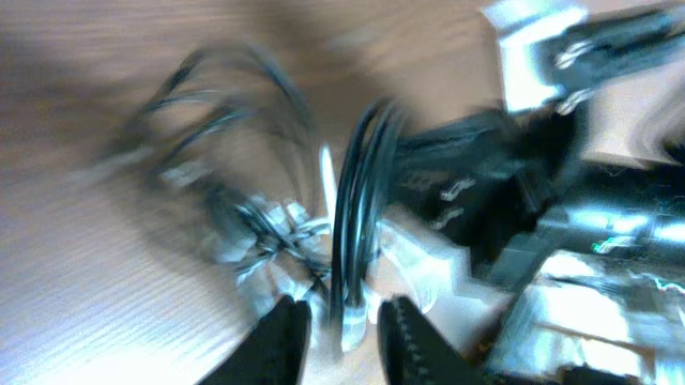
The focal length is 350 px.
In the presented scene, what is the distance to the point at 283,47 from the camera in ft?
1.042

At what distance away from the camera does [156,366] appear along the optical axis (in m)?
0.219

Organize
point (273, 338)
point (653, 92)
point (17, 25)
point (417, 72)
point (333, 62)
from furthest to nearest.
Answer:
point (653, 92)
point (417, 72)
point (333, 62)
point (17, 25)
point (273, 338)

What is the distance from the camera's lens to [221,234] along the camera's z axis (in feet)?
0.843

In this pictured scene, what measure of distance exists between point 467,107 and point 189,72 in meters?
0.390

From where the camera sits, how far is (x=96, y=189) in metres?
0.212

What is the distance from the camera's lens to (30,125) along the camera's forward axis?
0.197 meters

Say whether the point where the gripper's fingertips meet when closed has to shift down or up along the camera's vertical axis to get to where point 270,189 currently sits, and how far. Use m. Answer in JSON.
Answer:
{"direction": "up", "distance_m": 0.036}

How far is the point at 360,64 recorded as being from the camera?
379 millimetres

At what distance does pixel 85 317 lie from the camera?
7.87 inches

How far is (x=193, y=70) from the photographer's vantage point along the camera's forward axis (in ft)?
0.858

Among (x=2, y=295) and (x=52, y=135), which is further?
(x=52, y=135)

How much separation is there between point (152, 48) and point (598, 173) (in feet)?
0.949

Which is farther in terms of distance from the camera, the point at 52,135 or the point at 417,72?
the point at 417,72

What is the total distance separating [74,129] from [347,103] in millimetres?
230

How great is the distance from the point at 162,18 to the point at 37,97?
10.0 cm

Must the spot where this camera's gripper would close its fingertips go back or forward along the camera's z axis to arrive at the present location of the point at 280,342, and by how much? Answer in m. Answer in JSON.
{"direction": "back", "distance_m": 0.023}

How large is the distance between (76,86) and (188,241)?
11.9cm

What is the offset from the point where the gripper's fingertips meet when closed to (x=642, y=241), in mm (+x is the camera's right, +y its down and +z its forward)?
(149, -10, 76)

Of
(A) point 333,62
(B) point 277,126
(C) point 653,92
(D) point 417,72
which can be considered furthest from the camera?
(C) point 653,92

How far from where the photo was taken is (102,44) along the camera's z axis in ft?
0.741

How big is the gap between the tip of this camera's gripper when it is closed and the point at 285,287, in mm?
199

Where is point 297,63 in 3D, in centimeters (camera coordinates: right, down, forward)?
(-4.5, -12.1, 32.5)

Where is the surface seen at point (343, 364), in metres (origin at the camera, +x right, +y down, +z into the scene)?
(-0.002, 0.152, 0.308)

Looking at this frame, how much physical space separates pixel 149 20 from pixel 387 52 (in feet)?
0.844

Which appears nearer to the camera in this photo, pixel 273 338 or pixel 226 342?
pixel 273 338

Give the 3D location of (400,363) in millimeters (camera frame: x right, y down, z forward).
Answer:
(13, 39, 78)
